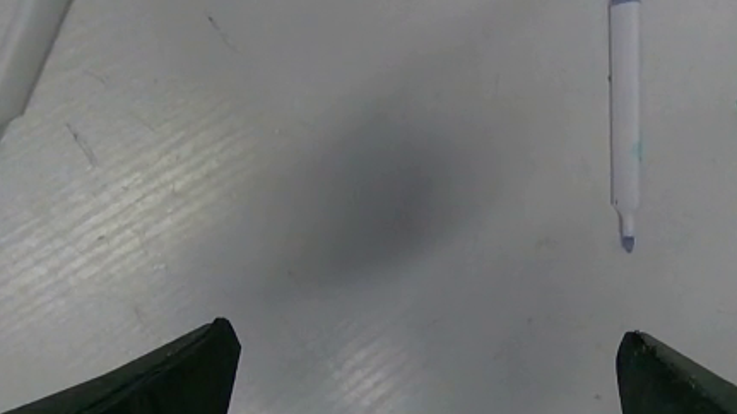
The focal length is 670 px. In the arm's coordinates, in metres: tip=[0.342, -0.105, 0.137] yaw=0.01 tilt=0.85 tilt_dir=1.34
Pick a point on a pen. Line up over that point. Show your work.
Pen: at (31, 33)
Going straight down, the gripper lands at: (357, 288)
Offset right in the picture ≈ -0.114 m
Offset up in the picture ≈ 0.091 m
Picture right, in the arm's axes = (cos(yaw), sin(yaw)) = (cos(0.01), sin(0.01)) = (1.000, 0.010)
Picture up, in the arm's axes = (-sin(yaw), cos(yaw)) = (-0.010, 1.000)
Move = offset right × picture right + offset up × picture up = -0.114 × (1.000, 0.010) + 0.091 × (-0.010, 1.000) = (-0.115, 0.090) m
New position = tip + move = (0.342, -0.105) + (-0.115, 0.090) = (0.227, -0.015) m
Distance to move = √((-0.115)² + 0.090²) = 0.146 m
Already lined up (within 0.02 m)? 0.146 ≥ 0.02, so no
